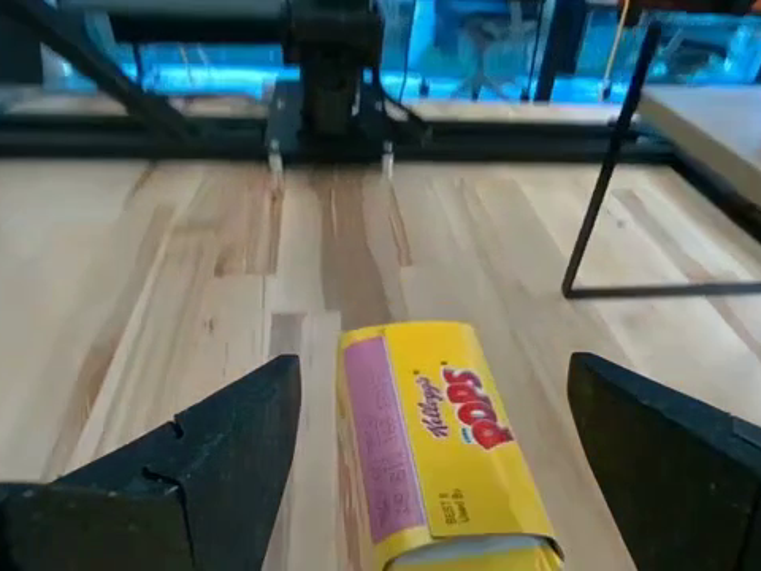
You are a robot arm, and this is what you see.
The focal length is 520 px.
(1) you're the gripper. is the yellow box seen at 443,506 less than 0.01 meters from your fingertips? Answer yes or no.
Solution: no
